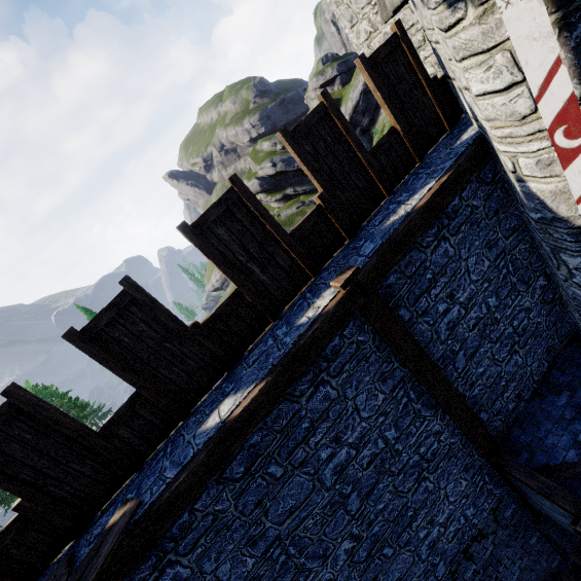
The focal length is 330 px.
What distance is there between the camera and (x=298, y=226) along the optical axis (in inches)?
209

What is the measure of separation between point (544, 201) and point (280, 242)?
3.69 metres

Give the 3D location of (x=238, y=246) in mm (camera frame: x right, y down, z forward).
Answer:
(-789, -671, 5020)

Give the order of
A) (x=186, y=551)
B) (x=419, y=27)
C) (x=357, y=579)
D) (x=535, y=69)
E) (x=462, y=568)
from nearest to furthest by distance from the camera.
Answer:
(x=535, y=69)
(x=186, y=551)
(x=357, y=579)
(x=462, y=568)
(x=419, y=27)

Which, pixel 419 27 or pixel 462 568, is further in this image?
pixel 419 27

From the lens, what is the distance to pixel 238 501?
4449 mm

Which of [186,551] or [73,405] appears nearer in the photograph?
[186,551]

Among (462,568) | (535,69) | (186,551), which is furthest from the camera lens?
(462,568)

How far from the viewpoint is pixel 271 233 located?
520 cm

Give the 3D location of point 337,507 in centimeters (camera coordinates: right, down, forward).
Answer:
(75, 342, 513)

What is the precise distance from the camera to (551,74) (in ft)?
9.81

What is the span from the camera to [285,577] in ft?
16.1

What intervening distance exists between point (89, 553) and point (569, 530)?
8.52 m

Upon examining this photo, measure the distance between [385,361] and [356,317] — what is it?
94cm

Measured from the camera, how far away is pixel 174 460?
14.2 feet

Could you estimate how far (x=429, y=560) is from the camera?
20.1ft

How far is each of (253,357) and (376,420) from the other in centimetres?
223

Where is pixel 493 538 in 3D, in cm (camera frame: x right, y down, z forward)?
(432, 528, 684)

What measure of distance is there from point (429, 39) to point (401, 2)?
8.52ft

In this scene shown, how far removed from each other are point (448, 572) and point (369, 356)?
17.0 ft

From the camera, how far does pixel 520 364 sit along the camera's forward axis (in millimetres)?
6449

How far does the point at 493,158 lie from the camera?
5.46 metres

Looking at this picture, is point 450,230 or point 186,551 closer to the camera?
point 186,551
